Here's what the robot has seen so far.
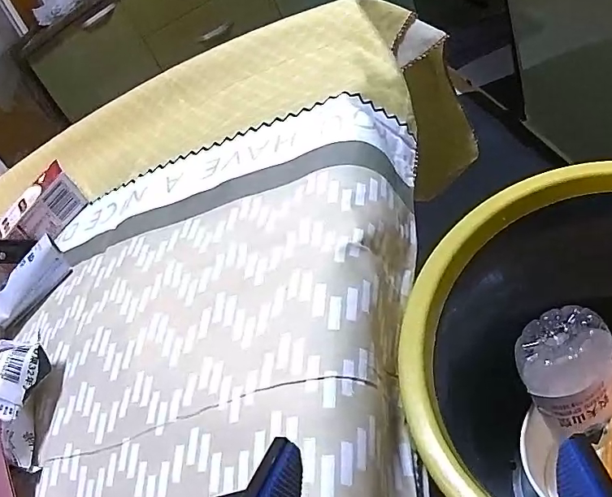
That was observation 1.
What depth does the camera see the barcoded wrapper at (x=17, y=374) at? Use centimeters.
23.7
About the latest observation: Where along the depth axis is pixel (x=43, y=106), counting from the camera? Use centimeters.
166.3
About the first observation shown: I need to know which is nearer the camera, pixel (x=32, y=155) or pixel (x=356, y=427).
pixel (x=356, y=427)
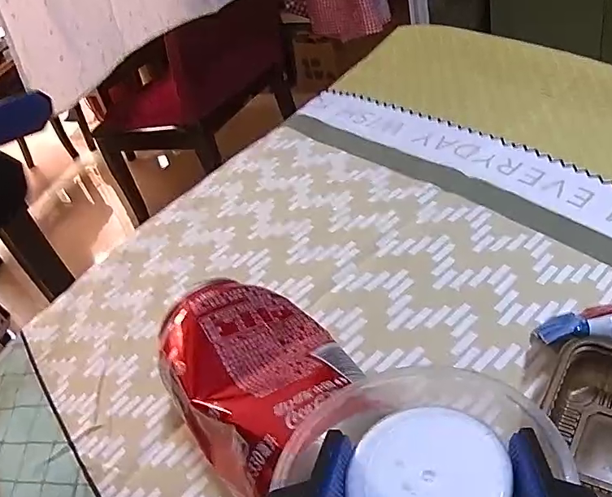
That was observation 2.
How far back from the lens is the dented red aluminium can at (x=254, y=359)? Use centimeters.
18.9
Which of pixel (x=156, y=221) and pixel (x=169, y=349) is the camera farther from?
pixel (x=156, y=221)
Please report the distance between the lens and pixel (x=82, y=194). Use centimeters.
246.2
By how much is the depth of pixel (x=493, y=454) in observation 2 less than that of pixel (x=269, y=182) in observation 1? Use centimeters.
19.6
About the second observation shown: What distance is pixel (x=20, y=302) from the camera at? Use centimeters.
189.1
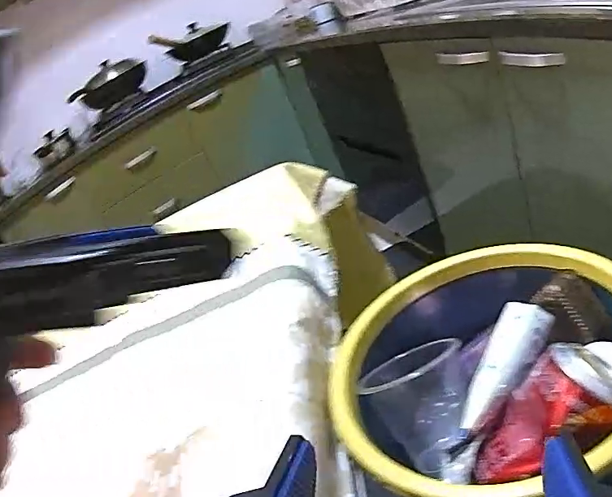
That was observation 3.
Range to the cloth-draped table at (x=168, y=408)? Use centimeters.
33.2
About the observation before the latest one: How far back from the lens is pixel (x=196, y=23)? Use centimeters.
115.9
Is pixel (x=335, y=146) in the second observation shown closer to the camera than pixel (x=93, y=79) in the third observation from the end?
yes
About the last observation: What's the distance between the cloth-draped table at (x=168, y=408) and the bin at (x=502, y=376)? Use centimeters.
23.1
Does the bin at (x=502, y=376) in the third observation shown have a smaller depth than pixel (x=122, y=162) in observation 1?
yes
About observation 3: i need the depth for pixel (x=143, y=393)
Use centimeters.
36.3
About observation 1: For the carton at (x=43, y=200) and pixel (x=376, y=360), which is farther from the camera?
carton at (x=43, y=200)
